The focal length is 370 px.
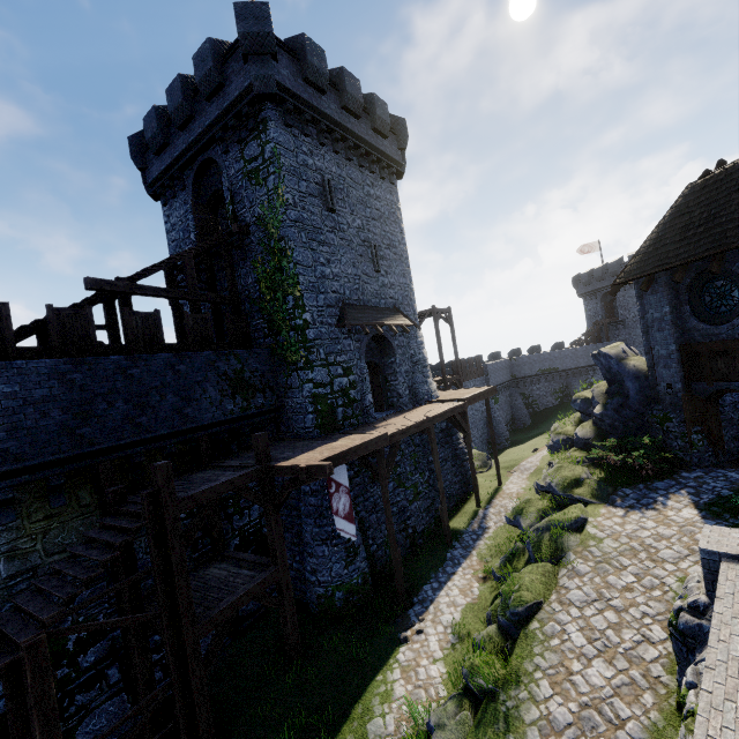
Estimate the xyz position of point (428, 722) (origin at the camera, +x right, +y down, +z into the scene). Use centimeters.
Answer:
(127, 751, 786)

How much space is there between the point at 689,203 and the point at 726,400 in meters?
7.69

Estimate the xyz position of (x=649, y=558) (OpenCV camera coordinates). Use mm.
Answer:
(7513, 5065, 9914)

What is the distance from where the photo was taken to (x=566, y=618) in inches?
353

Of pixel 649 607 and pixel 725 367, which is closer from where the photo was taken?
pixel 649 607

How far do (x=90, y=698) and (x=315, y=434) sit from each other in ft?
31.5

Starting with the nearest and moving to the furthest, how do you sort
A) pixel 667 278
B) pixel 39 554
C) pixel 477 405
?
pixel 39 554, pixel 667 278, pixel 477 405

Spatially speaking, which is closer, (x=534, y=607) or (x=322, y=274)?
(x=534, y=607)

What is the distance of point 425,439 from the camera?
67.4ft

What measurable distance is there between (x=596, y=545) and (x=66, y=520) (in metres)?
14.8

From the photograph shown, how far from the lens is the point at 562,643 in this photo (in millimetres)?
8414

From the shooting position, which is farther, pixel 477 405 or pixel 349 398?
pixel 477 405

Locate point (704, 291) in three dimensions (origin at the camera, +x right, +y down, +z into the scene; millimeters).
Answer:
(12107, -2813, 13336)

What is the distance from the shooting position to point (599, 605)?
29.6 feet

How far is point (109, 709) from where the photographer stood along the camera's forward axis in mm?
10094

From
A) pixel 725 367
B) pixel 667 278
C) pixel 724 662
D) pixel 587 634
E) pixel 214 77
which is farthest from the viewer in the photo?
pixel 214 77

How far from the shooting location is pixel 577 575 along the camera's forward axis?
32.9 ft

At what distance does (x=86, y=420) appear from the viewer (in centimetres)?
1011

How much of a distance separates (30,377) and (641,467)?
1951cm

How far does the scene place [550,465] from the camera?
57.6ft

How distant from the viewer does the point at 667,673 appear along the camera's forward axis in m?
7.23

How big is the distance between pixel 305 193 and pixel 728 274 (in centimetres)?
1584

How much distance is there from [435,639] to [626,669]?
5152mm
